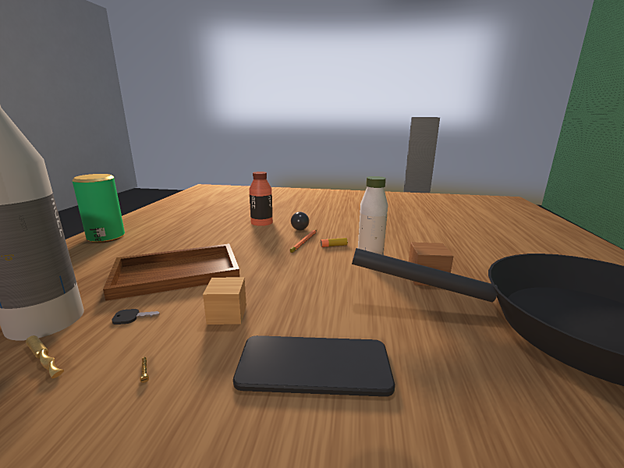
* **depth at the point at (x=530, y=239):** 0.664 m
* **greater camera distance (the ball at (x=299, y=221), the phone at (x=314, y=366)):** the ball
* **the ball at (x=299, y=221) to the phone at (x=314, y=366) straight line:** 0.399 m
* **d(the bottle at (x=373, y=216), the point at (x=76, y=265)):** 0.486 m
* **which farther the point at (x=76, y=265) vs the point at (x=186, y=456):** the point at (x=76, y=265)
